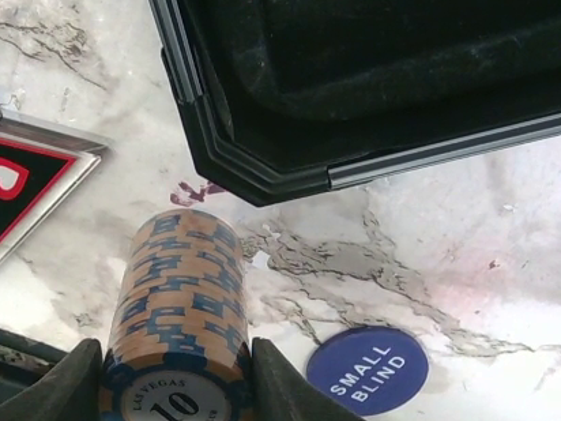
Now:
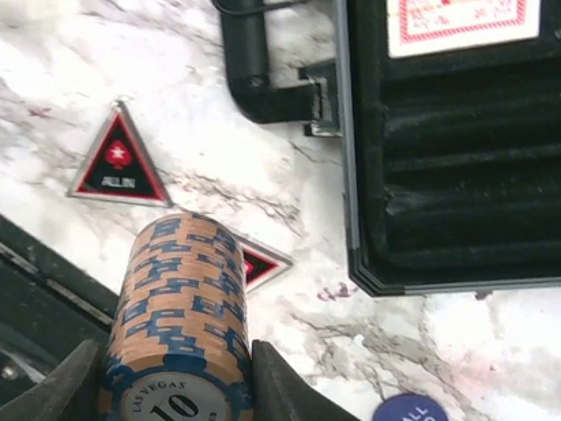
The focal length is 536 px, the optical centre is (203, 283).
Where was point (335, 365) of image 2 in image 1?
hidden
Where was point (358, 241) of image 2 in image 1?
[199, 83]
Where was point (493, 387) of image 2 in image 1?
[494, 293]
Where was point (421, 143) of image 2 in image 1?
out of view
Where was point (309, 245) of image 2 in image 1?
[128, 105]
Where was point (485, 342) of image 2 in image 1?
[480, 224]
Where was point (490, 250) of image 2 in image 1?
[515, 40]
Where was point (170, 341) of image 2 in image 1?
moved
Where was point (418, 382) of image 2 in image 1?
[372, 308]
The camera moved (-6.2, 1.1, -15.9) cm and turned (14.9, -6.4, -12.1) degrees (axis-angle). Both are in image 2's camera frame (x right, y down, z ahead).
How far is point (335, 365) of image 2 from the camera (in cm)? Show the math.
In image 1: hidden, so can't triangulate
Depth ≈ 34.8 cm
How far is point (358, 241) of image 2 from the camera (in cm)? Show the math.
In image 1: (199, 83)
Lens distortion: small
With the camera's turn undone = (199, 83) rotated by (-14.9, 6.4, 12.1) degrees = (283, 238)
Shift in x = 283 - 358 = -75 px
Pixels from centre = 283 - 203 = 80 px
Depth = (focal length · move right - pixels from centre · move ahead) / shift = (536 · (-6.2) - 80 · (-15.9)) / (-75) = (-3323.2 - (-1272)) / (-75) = -2051.2 / (-75) = 27.3 cm
